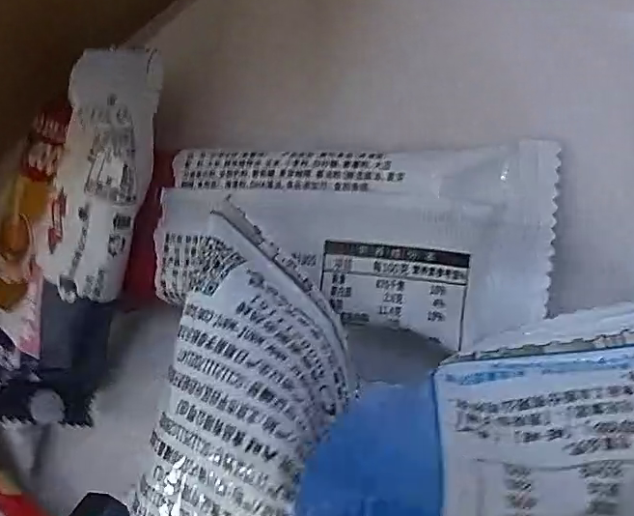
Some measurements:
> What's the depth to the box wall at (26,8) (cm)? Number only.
9.6
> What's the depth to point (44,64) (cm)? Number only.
12.2
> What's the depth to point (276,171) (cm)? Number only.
12.2
